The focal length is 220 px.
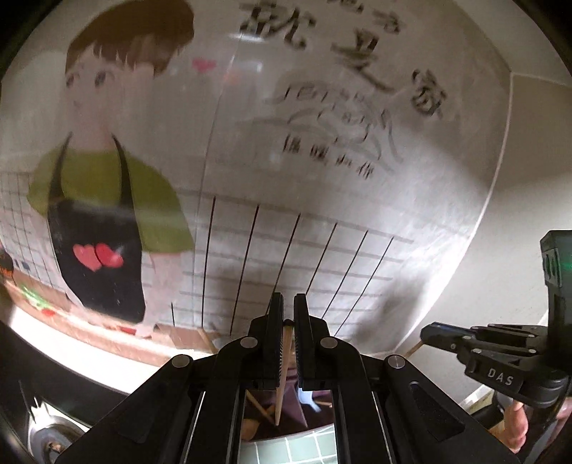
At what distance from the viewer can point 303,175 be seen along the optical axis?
0.193 meters

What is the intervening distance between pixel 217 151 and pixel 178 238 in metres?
0.095

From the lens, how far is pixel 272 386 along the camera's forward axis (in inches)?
2.60

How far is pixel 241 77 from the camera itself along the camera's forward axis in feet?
0.462

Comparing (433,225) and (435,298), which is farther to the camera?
(435,298)

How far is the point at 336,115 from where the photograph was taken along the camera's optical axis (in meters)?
0.169

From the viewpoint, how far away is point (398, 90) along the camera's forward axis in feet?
0.524

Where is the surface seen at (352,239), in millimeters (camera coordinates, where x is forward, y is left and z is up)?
(237, -73, 3)

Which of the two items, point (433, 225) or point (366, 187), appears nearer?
point (366, 187)

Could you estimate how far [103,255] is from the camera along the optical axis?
19.4 centimetres

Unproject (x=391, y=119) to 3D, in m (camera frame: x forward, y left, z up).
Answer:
(0.175, -0.103, 0.121)

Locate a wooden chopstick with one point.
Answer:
(281, 375)

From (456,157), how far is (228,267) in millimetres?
311

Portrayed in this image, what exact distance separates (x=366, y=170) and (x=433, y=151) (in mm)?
96

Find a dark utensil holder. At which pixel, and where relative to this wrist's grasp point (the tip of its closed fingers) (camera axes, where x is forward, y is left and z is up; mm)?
(286, 410), offset (99, 0, -192)

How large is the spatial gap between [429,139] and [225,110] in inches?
8.39

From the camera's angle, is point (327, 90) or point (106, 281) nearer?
point (327, 90)

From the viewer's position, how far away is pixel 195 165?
0.565ft

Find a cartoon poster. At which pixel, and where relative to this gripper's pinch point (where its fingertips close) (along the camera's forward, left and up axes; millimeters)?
(100, 200), offset (34, 194, 78)

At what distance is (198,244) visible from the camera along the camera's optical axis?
210 mm
